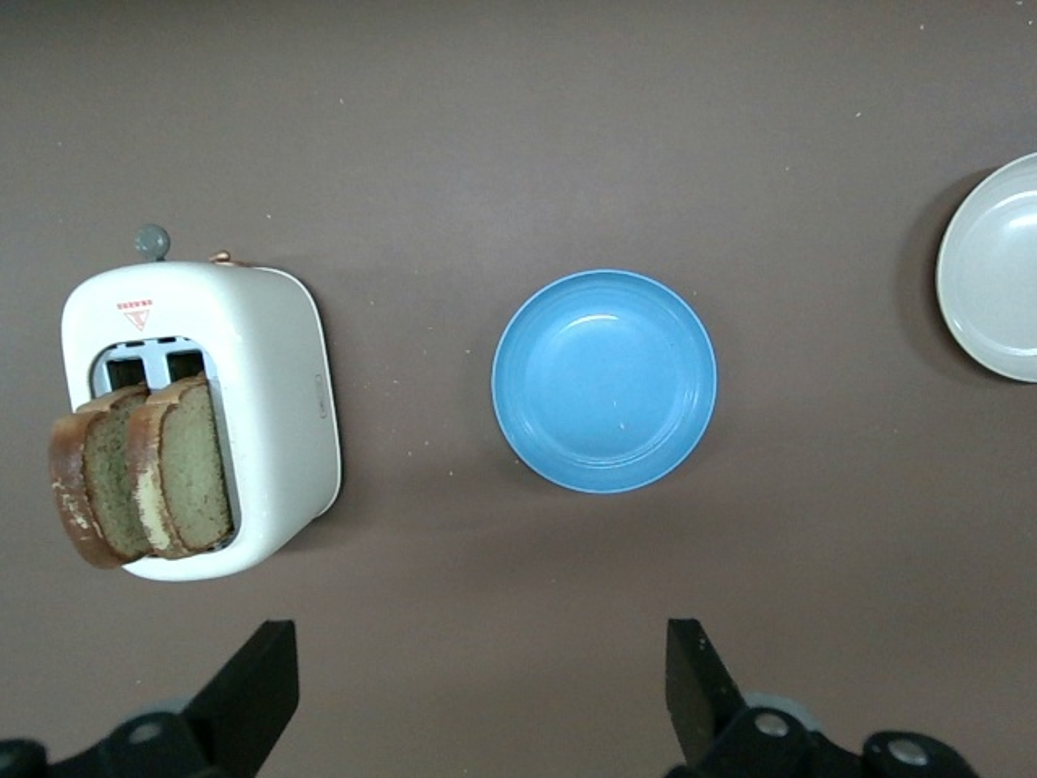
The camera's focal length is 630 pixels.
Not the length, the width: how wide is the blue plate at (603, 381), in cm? 19.8
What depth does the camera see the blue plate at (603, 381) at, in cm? 57.0
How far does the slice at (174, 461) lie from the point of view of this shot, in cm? 37.5
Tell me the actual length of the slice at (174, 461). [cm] 10.4
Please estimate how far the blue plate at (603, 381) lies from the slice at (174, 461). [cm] 34.7
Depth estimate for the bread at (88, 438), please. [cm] 36.8
